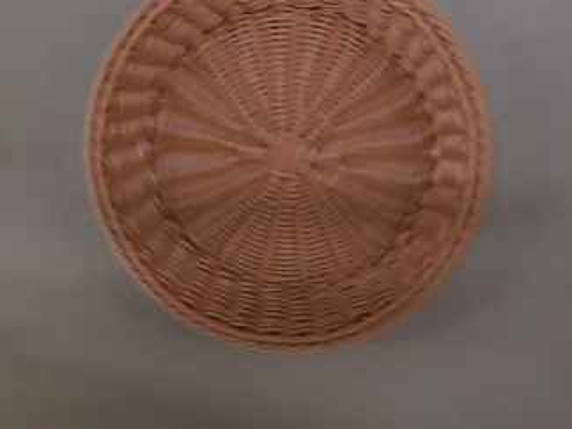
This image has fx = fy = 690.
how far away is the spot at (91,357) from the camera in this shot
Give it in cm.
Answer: 60.9 centimeters
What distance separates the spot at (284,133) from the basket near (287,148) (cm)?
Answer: 1.1 centimeters
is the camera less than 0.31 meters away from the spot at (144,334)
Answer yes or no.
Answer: no
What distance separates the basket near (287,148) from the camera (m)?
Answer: 0.535 meters
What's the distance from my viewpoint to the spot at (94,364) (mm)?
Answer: 610 millimeters
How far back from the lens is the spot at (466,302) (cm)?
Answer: 56.3 centimeters
